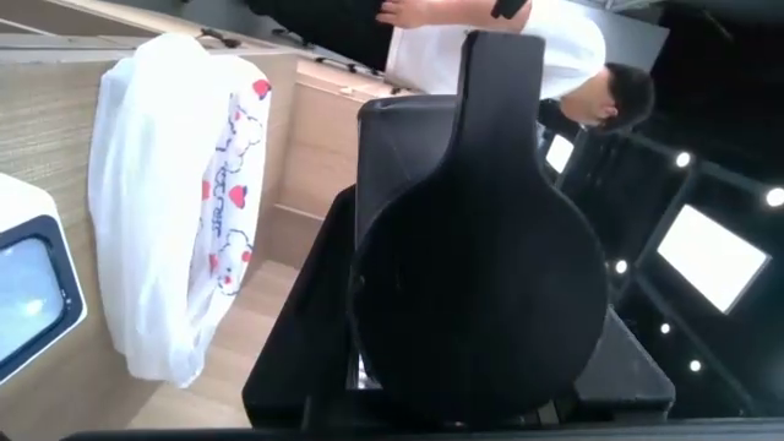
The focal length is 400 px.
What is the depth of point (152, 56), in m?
0.336
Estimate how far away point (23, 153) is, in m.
0.285
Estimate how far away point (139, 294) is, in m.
0.386
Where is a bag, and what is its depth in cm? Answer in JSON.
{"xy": [175, 175], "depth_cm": 35.2}
